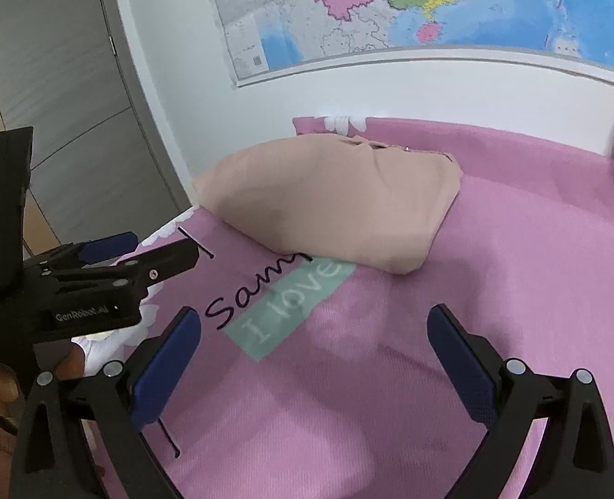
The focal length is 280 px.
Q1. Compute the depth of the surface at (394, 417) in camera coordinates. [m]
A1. 0.139

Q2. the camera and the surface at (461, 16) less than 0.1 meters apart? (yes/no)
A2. No.

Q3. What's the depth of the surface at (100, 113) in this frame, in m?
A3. 0.941

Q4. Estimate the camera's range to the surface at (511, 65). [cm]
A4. 21.0

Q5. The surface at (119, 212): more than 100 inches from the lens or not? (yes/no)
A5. No.

